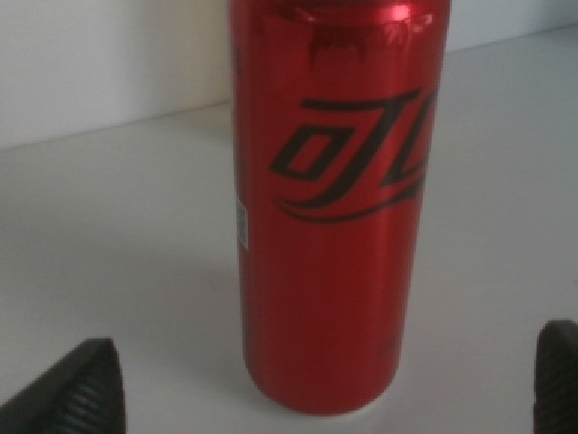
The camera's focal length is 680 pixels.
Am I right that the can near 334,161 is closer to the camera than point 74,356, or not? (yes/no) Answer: no
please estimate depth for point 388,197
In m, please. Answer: approximately 0.187 m
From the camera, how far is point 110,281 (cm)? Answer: approximately 30.0 cm
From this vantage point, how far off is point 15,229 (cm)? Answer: approximately 33.0 cm
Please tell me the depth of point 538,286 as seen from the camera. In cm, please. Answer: approximately 29.6 cm
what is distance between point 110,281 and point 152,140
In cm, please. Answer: approximately 12.0 cm
